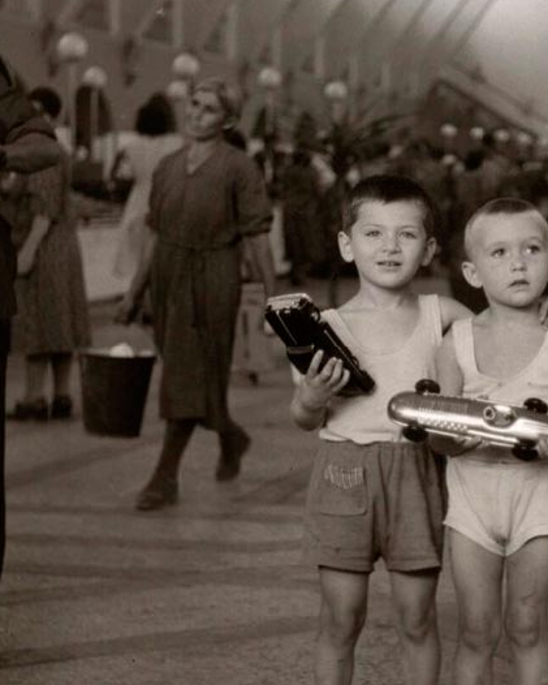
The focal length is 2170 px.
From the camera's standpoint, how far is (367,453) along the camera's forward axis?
3.88 meters

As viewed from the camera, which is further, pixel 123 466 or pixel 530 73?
pixel 530 73

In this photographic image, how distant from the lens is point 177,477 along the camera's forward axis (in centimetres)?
767

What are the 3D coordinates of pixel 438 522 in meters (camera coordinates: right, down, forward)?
(0.30, 0.32, 3.90)

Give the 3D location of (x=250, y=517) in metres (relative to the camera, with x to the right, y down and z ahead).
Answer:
(-0.08, 0.57, 7.07)

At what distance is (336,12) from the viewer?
109 ft

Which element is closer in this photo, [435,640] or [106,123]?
[435,640]

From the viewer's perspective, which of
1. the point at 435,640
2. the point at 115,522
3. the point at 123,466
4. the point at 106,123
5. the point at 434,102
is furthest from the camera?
the point at 434,102

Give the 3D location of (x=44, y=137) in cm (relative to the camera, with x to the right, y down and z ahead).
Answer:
(-54, -48, 511)

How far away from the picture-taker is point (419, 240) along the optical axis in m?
3.83

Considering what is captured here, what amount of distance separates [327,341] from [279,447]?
5320mm

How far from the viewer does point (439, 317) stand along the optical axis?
3922 mm

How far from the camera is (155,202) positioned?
744 centimetres

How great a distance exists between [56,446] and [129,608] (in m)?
3.39

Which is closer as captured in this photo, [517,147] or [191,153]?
[191,153]

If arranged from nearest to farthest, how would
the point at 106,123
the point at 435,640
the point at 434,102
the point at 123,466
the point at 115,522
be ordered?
1. the point at 435,640
2. the point at 115,522
3. the point at 123,466
4. the point at 106,123
5. the point at 434,102

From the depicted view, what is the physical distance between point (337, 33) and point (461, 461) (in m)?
31.3

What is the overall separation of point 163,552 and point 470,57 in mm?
36780

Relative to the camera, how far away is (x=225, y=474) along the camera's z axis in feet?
25.8

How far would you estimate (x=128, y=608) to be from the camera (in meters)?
5.53

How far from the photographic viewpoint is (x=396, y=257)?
382cm

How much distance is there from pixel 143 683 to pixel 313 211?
13346 mm

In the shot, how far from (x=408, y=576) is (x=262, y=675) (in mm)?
999
